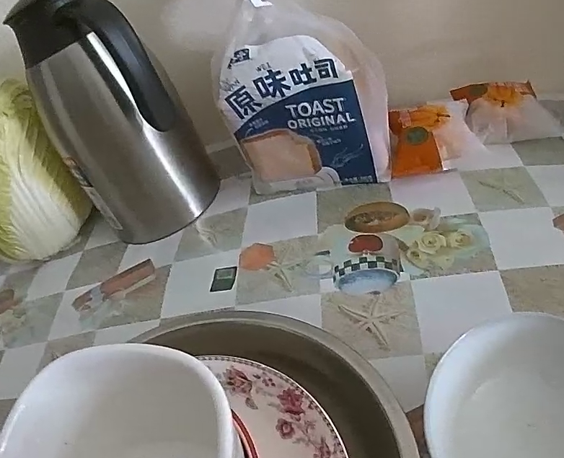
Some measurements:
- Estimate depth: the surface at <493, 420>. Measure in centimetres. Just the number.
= 19.4
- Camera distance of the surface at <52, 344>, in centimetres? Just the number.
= 36.6
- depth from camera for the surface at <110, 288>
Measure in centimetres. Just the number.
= 39.7
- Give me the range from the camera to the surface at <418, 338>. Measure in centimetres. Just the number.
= 26.9
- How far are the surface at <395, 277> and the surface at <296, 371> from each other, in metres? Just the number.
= 0.123
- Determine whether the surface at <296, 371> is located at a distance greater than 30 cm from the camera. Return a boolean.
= false
